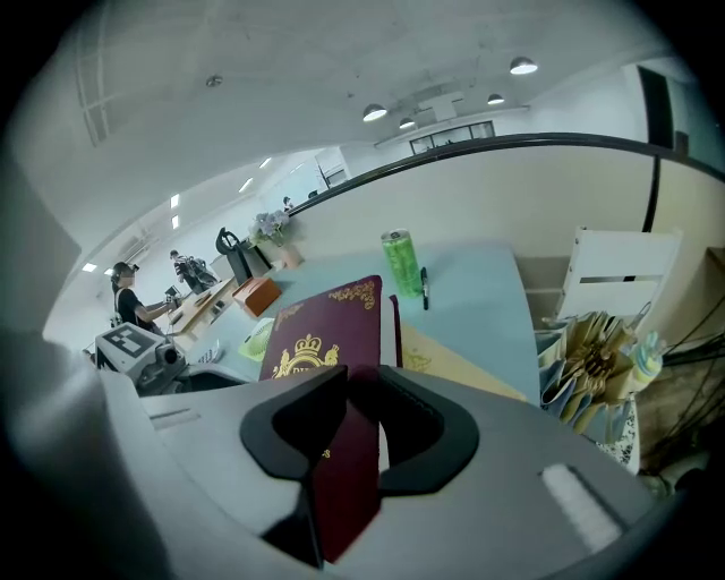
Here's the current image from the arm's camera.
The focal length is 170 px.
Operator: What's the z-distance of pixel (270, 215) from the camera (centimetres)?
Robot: ~67.7 centimetres.
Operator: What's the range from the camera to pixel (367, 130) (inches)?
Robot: ~181.9 inches.
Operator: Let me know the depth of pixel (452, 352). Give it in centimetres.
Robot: ~19.7 centimetres.
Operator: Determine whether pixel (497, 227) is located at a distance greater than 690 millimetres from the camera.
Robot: No.
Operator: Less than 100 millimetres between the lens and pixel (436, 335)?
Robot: No.
